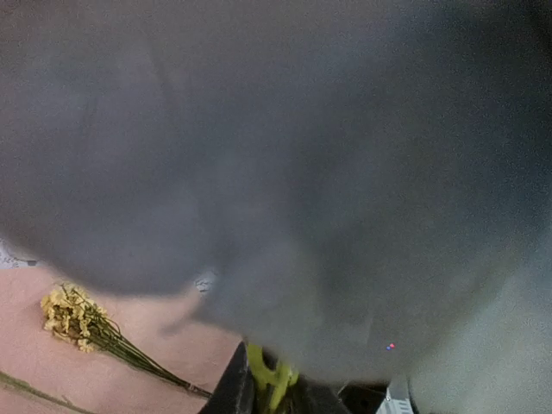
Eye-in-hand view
What distance is the point at column 78, row 315 from the camera at? Use a full sentence. Answer: The picture puts the point at column 78, row 315 at a depth of 29.2 cm.
How far is the point at column 220, row 345 from the point at column 85, row 398? Use a full sentence. Answer: In the real scene, the point at column 220, row 345 and the point at column 85, row 398 are separated by 22.0 cm, point to point.
Please compare the point at column 220, row 345 and the point at column 57, row 336 and say which is nearer to the camera. Use a full sentence. Answer: Between the point at column 220, row 345 and the point at column 57, row 336, the lens is nearest to the point at column 57, row 336.
Please tell me whether the point at column 197, row 358 or the point at column 85, row 398 is farther from the camera. Use a full sentence. Answer: Measured from the camera, the farther of the point at column 197, row 358 and the point at column 85, row 398 is the point at column 197, row 358.
how far away is the point at column 170, row 395 from the camera in this shot
Use a full sentence. Answer: Along the camera's viewing axis, the point at column 170, row 395 is 28.4 cm out.
please estimate depth for the point at column 50, row 325
Use a full sentence. Answer: The distance from the camera to the point at column 50, row 325 comes out to 27.3 cm.
